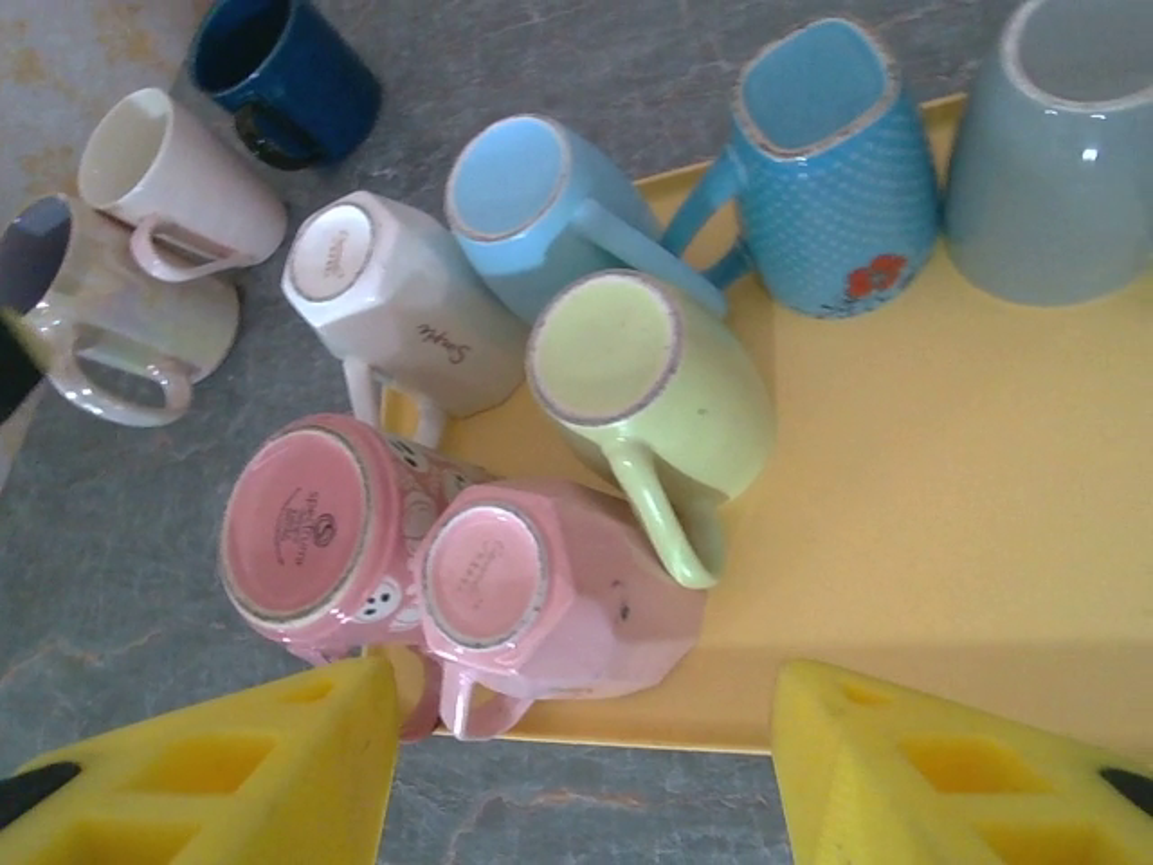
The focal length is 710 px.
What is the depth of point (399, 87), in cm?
48.6
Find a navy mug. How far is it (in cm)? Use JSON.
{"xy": [271, 62], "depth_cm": 40.8}
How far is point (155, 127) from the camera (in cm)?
42.6
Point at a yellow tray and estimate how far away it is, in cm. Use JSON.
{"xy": [943, 530], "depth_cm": 27.3}
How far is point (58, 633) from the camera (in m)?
0.483
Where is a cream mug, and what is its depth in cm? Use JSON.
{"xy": [662, 409], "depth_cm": 23.0}
